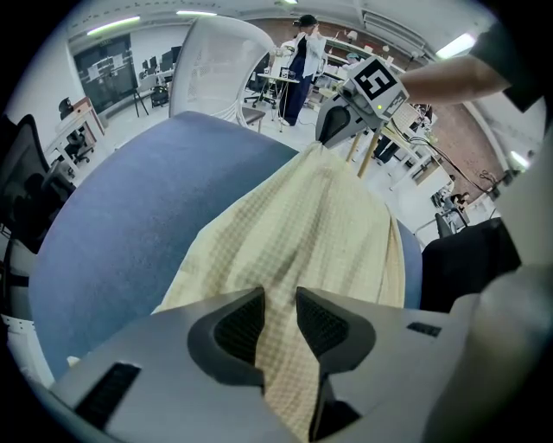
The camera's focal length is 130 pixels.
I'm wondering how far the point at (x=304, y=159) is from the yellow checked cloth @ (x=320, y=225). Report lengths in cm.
10.1 centimetres

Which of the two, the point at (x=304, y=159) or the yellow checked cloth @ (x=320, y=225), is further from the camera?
the point at (x=304, y=159)

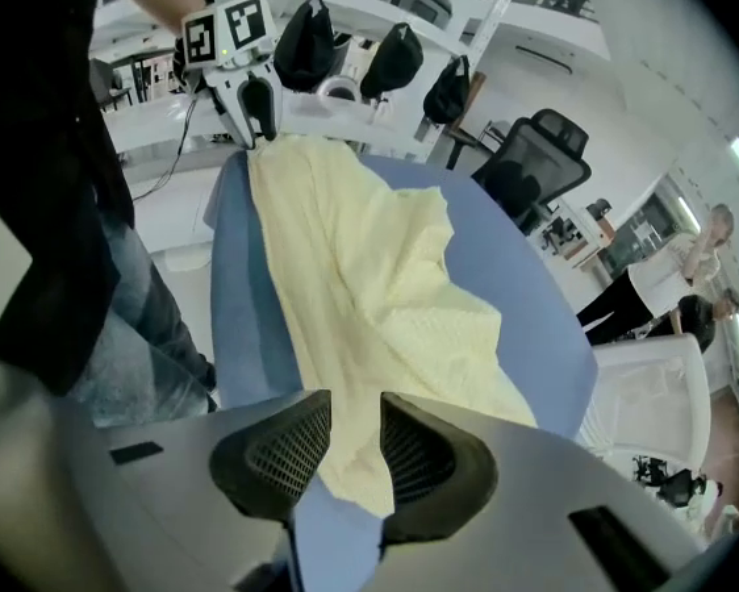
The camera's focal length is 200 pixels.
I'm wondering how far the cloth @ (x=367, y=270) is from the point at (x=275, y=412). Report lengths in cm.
14.1 centimetres

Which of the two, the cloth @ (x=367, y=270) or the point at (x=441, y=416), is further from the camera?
the cloth @ (x=367, y=270)

